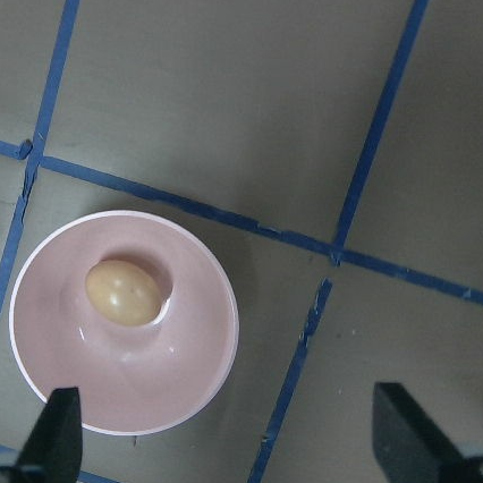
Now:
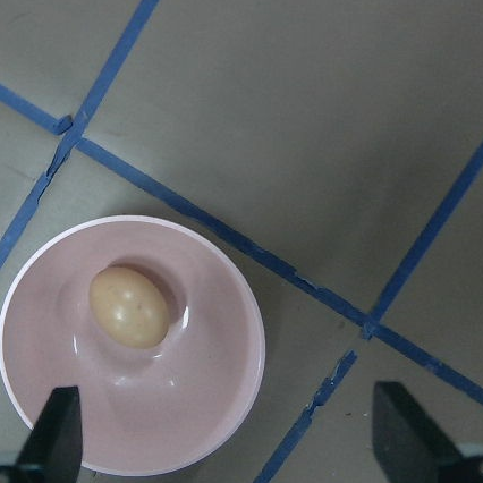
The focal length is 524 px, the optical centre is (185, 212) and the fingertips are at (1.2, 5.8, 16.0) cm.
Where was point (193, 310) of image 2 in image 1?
[178, 280]
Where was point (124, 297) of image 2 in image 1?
[116, 285]
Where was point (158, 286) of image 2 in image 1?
[143, 267]
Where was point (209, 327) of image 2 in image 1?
[193, 293]
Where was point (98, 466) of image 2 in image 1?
[124, 431]
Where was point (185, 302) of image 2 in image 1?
[170, 275]
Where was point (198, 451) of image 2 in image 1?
[203, 400]
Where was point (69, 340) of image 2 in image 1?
[78, 334]
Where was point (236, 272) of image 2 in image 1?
[198, 242]
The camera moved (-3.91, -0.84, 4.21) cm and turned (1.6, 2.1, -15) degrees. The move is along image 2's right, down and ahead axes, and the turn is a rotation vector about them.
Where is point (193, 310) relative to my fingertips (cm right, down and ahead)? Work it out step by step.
In image 1: (178, 280)
Lens distortion: small
With the camera's turn undone = (178, 280) rotated by (-1.6, -2.1, 15) degrees = (140, 288)
Shift in x = 140 − 193 = -53 px
Pixels from centre = 140 − 185 = -45 px
Depth = (focal length × move right − pixels from centre × move ahead) / shift = (524 × (-3.91) − (-45) × 4.21) / (-53) = (-2048.84 − (-189.45)) / (-53) = -1859.39 / (-53) = 35.1 cm
Right of the camera = (x − centre x) × depth / focal length = (193 − 185) × 35.1 / 524 = 0.5 cm
Down from the camera = (y − centre y) × depth / focal length = (310 − 212) × 35.1 / 524 = 6.6 cm
From the fingertips = (right, down, depth) − fingertips = (0.5, 6.6, 35.1) − (1.2, 5.8, 16.0) = (-0.7, 0.8, 19.1) cm
Would closing now pinch that exact spot? no
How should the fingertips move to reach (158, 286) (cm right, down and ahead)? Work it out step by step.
In image 1: (143, 267)
Lens distortion: small
With the camera's turn undone = (143, 267) rotated by (-1.6, -2.1, 15) degrees = (109, 267)
Shift in x = 109 − 158 = -49 px
Pixels from centre = 109 − 185 = -76 px
Depth = (focal length × move right − pixels from centre × move ahead) / shift = (524 × (-3.91) − (-76) × 4.21) / (-49) = (-2048.84 − (-319.96)) / (-49) = -1728.88 / (-49) = 35.3 cm
Right of the camera = (x − centre x) × depth / focal length = (158 − 185) × 35.3 / 524 = -1.8 cm
Down from the camera = (y − centre y) × depth / focal length = (286 − 212) × 35.3 / 524 = 5.0 cm
From the fingertips = (right, down, depth) − fingertips = (-1.8, 5.0, 35.3) − (1.2, 5.8, 16.0) = (-3.0, -0.8, 19.3) cm
Would closing now pinch that exact spot? no
